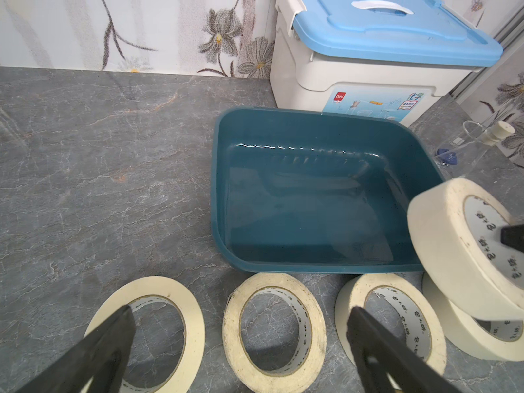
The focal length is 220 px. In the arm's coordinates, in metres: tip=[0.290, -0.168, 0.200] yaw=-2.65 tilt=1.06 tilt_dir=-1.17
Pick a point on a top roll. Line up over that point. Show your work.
Top roll: at (491, 279)
Going straight down, the gripper lands at: (212, 337)
Error right in the image ≈ 0.207 m
Error up in the image ≈ 0.030 m
Image right, in the arm's axes = (cos(yaw), sin(yaw)) = (cos(-2.65), sin(-2.65)) = (-0.882, -0.472)
Image up, in the arm's axes = (-sin(yaw), cos(yaw)) = (0.472, -0.882)
Move = error right × image right + error up × image up = 0.207 × (-0.882, -0.472) + 0.030 × (0.472, -0.882) = (-0.168, -0.124) m
Target = tip + move = (0.290, -0.168) + (-0.168, -0.124) = (0.122, -0.292) m
Length of the move = √((-0.168)² + (-0.124)²) = 0.209 m
Already lined up (within 0.02 m)? 0.209 ≥ 0.02, so no
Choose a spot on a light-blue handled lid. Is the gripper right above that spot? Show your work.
Light-blue handled lid: at (397, 30)
Going straight down, the gripper lands at: (212, 337)
Error right in the image ≈ 0.240 m
Error up in the image ≈ 0.355 m
Image right, in the arm's axes = (cos(yaw), sin(yaw)) = (cos(-2.65), sin(-2.65)) = (-0.882, -0.472)
Image up, in the arm's axes = (-sin(yaw), cos(yaw)) = (0.472, -0.882)
Move = error right × image right + error up × image up = 0.240 × (-0.882, -0.472) + 0.355 × (0.472, -0.882) = (-0.044, -0.426) m
Target = tip + move = (0.290, -0.168) + (-0.044, -0.426) = (0.246, -0.594) m
Length of the move = √((-0.044)² + (-0.426)²) = 0.428 m
Lined up (within 0.02 m)? 0.428 ≥ 0.02, so no
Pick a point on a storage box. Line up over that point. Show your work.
Storage box: at (369, 58)
Going straight down, the gripper lands at: (212, 337)
Error right in the image ≈ 0.182 m
Error up in the image ≈ 0.294 m
Image right, in the arm's axes = (cos(yaw), sin(yaw)) = (cos(-2.65), sin(-2.65)) = (-0.882, -0.472)
Image up, in the arm's axes = (-sin(yaw), cos(yaw)) = (0.472, -0.882)
Move = error right × image right + error up × image up = 0.182 × (-0.882, -0.472) + 0.294 × (0.472, -0.882) = (-0.022, -0.345) m
Target = tip + move = (0.290, -0.168) + (-0.022, -0.345) = (0.268, -0.513) m
Length of the move = √((-0.022)² + (-0.345)²) = 0.346 m
Already lined up (within 0.02 m)? 0.346 ≥ 0.02, so no
